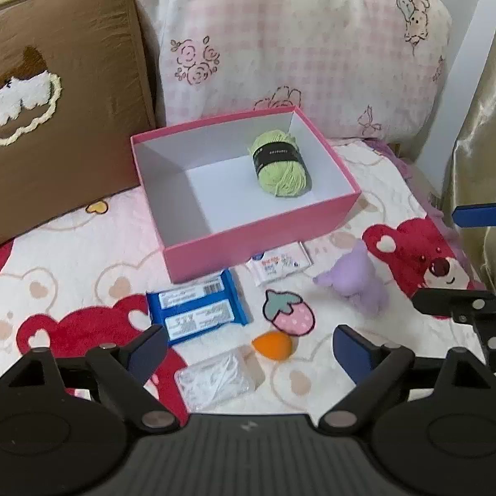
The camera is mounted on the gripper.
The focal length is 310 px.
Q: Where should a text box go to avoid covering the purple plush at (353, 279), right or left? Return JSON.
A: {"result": "left"}
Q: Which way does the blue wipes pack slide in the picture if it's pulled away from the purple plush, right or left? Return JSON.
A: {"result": "left"}
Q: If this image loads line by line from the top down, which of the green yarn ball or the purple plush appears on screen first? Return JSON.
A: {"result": "the green yarn ball"}
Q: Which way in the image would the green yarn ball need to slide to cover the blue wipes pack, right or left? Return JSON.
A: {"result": "left"}
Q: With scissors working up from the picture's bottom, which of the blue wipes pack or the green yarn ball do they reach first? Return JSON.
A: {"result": "the blue wipes pack"}
